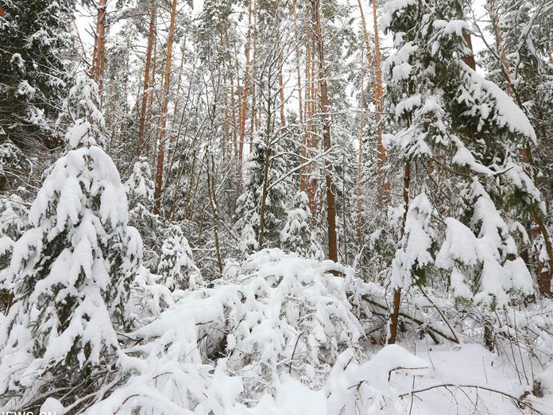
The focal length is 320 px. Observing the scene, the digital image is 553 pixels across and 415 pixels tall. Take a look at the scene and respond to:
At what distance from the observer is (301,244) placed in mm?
9458

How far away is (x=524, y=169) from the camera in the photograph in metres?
4.43

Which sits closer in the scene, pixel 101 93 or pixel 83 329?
pixel 83 329

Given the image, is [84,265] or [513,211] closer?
[84,265]

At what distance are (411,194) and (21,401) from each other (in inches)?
182

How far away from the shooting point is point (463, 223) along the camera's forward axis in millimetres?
4066

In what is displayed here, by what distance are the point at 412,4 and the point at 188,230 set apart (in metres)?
8.41

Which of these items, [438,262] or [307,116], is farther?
[307,116]

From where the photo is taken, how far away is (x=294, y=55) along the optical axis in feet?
49.6

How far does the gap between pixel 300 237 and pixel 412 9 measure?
249 inches

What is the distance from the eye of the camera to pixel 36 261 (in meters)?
2.41

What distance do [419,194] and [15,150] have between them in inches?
359

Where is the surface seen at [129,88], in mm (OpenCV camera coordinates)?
(-7100, -5714, 14885)

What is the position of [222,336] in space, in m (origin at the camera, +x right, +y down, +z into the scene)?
(-0.62, 1.46, 3.56)

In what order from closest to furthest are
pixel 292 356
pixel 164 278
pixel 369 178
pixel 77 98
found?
pixel 292 356
pixel 77 98
pixel 164 278
pixel 369 178

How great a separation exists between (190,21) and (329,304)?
12993mm

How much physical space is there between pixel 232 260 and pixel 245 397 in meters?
2.88

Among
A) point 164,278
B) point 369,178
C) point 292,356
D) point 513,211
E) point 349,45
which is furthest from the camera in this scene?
point 349,45

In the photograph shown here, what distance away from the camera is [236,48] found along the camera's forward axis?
16639mm

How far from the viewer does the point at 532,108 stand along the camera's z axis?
414 inches

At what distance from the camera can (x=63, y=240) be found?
252cm

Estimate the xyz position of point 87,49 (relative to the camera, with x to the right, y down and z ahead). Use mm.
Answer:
(-5422, -4509, 8791)

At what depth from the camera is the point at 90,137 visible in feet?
9.28
